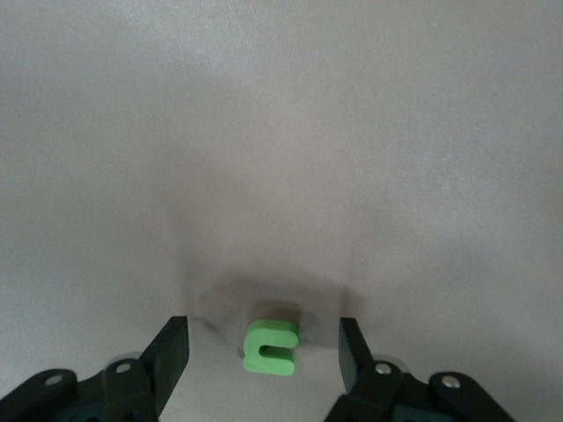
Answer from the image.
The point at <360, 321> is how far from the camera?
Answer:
15.3 cm.
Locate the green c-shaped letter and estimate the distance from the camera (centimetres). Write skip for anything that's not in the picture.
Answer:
<270, 346>, 15.6 cm
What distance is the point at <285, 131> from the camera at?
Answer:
13.8 cm.
